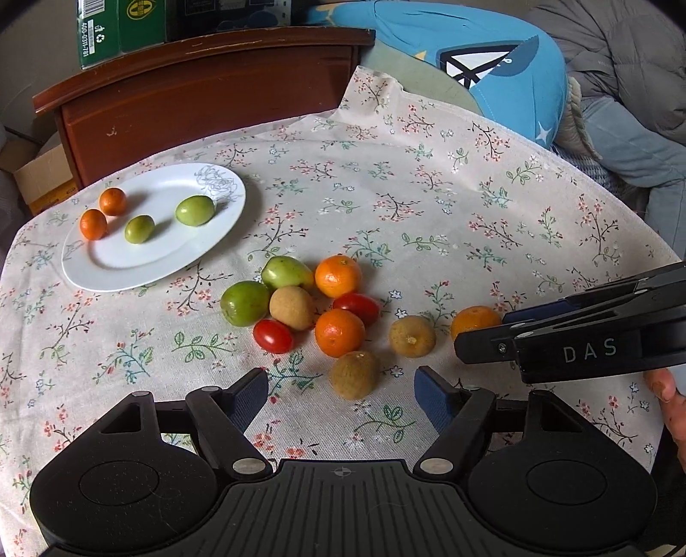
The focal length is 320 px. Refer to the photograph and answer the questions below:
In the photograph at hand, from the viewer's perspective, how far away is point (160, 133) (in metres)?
0.344

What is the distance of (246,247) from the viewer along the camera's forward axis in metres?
0.266

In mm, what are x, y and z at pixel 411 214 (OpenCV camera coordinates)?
(66, -81, 306)

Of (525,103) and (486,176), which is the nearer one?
(525,103)

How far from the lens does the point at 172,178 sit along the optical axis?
0.323 metres

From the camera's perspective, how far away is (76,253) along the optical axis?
23.2 cm

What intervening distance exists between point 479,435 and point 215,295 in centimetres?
20.5

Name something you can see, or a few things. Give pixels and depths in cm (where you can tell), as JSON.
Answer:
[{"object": "green box", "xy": [99, 36]}, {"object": "fuzzy brown kiwi-like fruit", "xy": [354, 375], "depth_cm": 16.8}]

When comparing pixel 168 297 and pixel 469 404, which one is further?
pixel 168 297

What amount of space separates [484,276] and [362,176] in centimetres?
18.7

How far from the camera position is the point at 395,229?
0.288 m

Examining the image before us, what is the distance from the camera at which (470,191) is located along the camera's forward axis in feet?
1.157

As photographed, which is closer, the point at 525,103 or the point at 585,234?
the point at 525,103

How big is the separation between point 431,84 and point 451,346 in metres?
0.353

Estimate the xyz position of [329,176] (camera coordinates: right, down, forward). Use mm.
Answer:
(-18, -139, 354)

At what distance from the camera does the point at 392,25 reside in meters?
0.338

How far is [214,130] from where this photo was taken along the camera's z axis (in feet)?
1.285

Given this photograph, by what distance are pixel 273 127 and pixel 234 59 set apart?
0.131 metres
